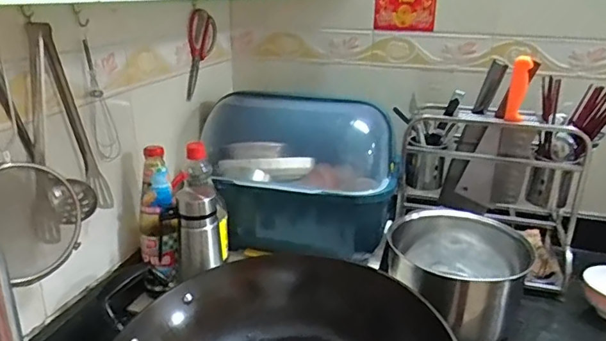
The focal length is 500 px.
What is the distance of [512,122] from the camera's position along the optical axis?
0.918 meters

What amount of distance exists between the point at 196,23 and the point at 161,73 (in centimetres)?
17.1

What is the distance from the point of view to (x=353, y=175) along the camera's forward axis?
101.6 centimetres

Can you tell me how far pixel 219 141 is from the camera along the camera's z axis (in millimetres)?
1091

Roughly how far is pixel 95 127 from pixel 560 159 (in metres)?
0.801

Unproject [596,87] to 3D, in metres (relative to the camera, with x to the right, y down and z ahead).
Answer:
(0.592, -0.167, 1.004)

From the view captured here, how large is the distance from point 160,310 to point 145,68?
42.0 centimetres

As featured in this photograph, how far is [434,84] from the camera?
3.738ft

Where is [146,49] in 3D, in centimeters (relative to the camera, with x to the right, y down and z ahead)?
(-28.2, -21.7, 89.5)

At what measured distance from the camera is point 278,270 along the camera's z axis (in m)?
0.676

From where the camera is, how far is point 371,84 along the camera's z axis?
110.6 centimetres

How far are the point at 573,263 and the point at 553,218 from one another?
128mm

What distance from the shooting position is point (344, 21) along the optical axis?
1104 mm

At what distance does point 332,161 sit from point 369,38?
30.0 centimetres

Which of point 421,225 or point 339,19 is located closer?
point 421,225

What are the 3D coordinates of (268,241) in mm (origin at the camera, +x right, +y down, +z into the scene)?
(-69, 143, 999)

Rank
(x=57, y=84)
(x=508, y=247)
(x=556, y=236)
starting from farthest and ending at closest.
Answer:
(x=556, y=236) > (x=508, y=247) > (x=57, y=84)

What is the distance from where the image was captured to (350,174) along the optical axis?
1.022 metres

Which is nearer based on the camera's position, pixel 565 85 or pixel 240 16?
pixel 565 85

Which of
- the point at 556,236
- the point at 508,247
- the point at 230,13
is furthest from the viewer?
the point at 230,13

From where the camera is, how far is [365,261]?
1.042 meters

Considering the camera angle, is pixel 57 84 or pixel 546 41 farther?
pixel 546 41

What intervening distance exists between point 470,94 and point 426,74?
0.152 metres
